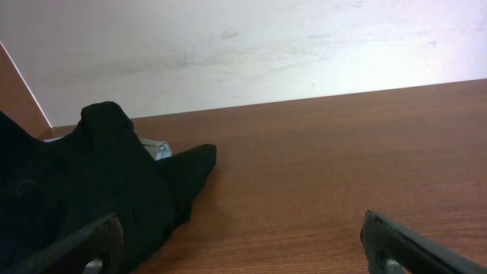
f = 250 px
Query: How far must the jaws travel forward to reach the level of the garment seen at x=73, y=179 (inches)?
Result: 6.3 in.
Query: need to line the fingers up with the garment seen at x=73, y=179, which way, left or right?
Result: Left.
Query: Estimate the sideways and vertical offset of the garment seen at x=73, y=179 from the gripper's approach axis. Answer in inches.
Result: 7.8 in to the left / 3.7 in down.
